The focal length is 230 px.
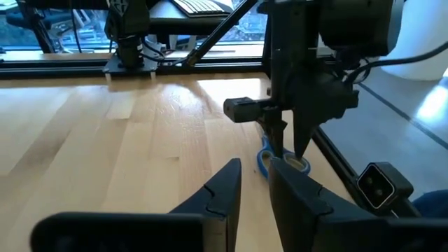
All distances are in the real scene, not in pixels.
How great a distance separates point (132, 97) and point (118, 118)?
8.1 cm

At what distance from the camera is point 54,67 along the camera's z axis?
56.8 cm

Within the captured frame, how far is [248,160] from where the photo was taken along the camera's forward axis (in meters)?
0.363

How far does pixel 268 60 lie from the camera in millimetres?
613

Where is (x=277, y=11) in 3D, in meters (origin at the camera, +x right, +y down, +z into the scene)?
(0.061, -0.139, 0.268)

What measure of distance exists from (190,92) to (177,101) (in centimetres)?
4.8

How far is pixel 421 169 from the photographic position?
1532mm

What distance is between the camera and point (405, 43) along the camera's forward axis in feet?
8.275

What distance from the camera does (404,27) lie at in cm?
248.3

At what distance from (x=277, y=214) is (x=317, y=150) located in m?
0.333

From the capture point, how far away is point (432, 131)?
74.45 inches

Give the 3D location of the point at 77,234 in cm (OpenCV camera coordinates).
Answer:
(-2.3, 1.7, 3.5)

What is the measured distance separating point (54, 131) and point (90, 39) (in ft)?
8.443

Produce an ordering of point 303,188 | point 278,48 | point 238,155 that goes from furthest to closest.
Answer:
point 238,155 → point 278,48 → point 303,188

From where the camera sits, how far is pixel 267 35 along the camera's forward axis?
0.585 meters

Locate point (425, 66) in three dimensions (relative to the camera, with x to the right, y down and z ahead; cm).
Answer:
(226.8, -70.0, 254.3)

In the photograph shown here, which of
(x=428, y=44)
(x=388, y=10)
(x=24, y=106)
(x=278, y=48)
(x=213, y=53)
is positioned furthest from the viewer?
(x=428, y=44)

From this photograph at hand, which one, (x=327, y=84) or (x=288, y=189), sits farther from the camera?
(x=327, y=84)

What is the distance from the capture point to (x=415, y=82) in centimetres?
266.9

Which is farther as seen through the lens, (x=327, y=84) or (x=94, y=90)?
(x=94, y=90)

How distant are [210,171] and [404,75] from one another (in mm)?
3281

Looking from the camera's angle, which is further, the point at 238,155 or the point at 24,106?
the point at 24,106

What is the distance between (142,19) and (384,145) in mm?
1902
